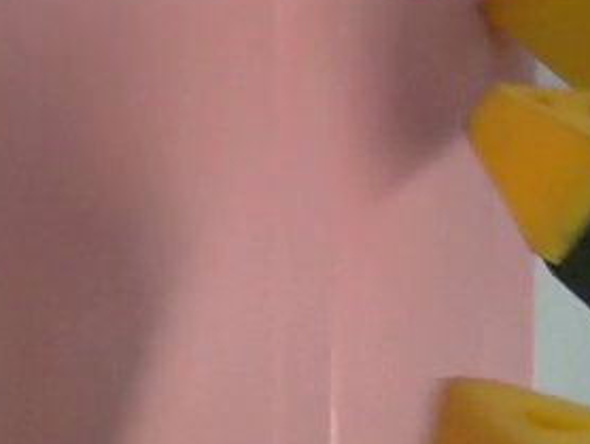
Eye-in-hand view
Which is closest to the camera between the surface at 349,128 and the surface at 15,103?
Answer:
the surface at 15,103
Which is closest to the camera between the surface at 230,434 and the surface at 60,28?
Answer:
the surface at 60,28
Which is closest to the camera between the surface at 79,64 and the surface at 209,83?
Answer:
the surface at 79,64
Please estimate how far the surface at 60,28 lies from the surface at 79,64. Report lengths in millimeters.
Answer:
about 7 mm
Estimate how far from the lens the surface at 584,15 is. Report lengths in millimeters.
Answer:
about 276 mm
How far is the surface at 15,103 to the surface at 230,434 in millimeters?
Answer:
about 88 mm
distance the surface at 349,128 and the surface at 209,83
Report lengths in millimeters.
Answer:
about 57 mm
